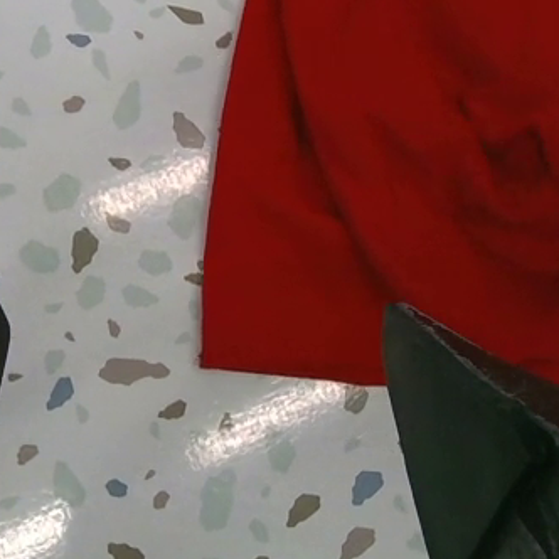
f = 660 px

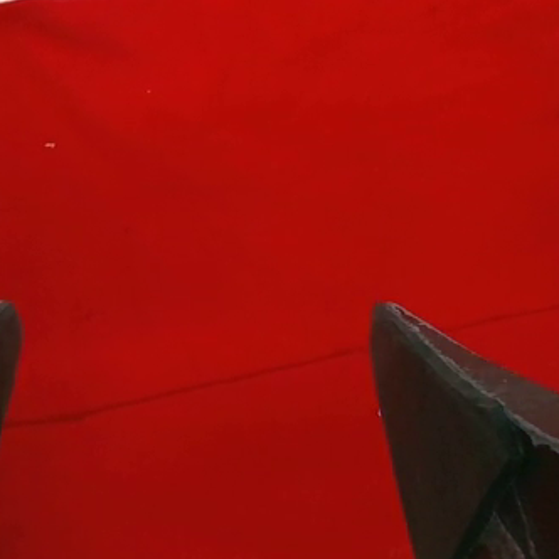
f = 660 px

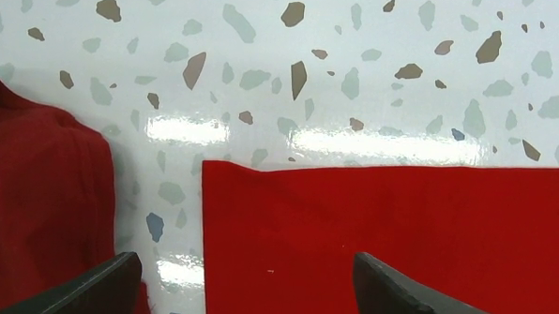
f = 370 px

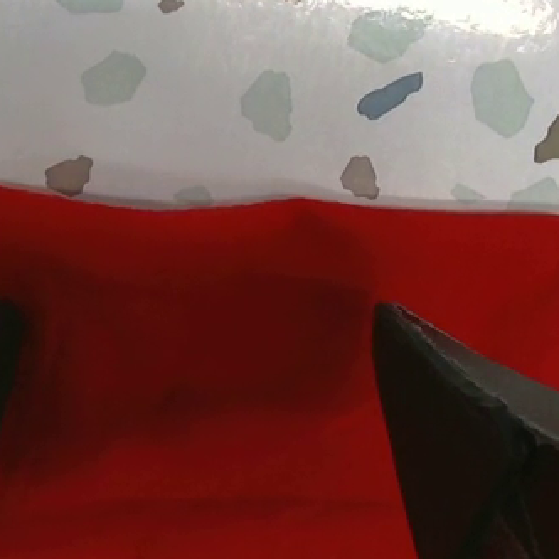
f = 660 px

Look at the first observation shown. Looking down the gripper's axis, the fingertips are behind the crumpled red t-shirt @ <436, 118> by 15.1 centimetres.
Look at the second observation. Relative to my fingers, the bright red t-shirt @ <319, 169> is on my right.
